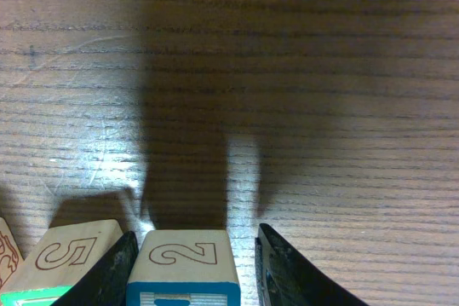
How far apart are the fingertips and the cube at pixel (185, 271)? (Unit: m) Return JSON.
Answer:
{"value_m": 0.014}
